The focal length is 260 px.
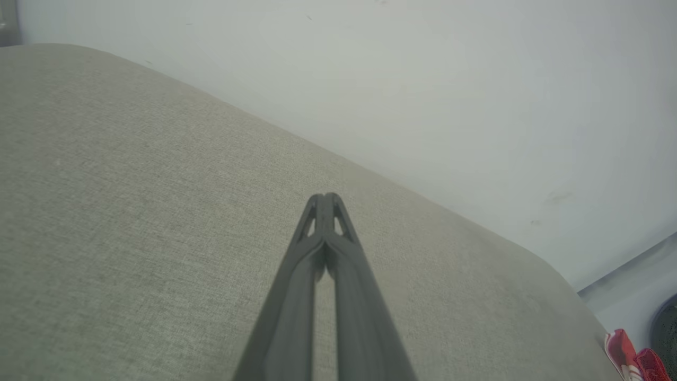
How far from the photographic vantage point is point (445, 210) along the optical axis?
49.2 centimetres

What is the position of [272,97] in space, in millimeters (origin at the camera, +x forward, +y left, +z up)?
(584, 149, 213)

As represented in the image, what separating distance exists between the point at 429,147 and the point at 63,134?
0.650 m

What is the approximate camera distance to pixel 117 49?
52.7cm

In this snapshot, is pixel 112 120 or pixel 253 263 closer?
pixel 253 263

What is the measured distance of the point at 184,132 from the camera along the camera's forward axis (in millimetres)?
294

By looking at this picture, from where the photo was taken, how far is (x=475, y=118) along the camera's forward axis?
613 mm

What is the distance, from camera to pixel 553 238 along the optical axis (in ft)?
2.820

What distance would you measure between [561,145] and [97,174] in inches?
35.51

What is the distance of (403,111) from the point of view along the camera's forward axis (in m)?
0.603

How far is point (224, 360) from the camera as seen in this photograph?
0.528 ft

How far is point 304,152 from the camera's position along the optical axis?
401mm

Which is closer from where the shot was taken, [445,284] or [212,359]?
[212,359]

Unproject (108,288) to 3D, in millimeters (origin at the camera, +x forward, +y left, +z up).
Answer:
(156, 141, -60)

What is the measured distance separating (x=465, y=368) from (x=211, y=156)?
0.329 m

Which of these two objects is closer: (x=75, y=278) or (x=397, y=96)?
(x=75, y=278)

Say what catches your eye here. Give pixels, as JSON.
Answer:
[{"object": "garment", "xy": [633, 363]}]

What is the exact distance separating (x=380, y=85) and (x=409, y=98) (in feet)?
0.244
